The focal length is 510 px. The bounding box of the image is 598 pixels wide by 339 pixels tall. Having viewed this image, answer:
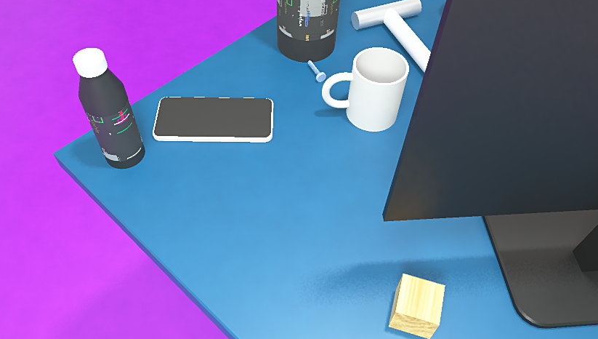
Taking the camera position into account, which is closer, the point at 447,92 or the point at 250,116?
the point at 447,92

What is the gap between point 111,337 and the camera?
121.3cm

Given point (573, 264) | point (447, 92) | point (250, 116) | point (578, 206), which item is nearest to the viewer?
point (447, 92)

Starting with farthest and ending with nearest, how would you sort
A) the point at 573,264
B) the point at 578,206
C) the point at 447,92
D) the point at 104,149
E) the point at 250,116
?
the point at 250,116 > the point at 104,149 > the point at 573,264 > the point at 578,206 > the point at 447,92

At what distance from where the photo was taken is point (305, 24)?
0.69 metres

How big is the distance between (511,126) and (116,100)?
1.276 feet

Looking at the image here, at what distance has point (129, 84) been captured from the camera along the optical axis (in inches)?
68.10

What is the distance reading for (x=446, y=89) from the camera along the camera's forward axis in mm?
344

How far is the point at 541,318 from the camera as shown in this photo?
1.678 ft

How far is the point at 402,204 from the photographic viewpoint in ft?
1.50

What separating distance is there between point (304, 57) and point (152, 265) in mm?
818

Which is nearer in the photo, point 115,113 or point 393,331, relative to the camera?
point 393,331

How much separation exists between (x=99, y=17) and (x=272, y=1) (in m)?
0.67

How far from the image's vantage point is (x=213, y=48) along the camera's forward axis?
1.85m

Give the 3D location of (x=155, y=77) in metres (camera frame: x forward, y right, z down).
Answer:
(1.753, -0.492, -0.316)

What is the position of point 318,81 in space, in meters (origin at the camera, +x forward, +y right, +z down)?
(0.720, 0.028, -0.124)

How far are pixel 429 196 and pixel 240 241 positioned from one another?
0.728ft

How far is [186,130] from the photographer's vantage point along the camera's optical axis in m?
0.65

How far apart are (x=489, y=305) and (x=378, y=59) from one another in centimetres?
32.3

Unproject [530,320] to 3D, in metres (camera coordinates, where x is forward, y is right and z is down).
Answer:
(0.512, 0.232, 0.151)

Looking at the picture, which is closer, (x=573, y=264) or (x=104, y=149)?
(x=573, y=264)

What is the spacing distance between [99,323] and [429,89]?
1.14 metres

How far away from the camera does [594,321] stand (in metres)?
0.51
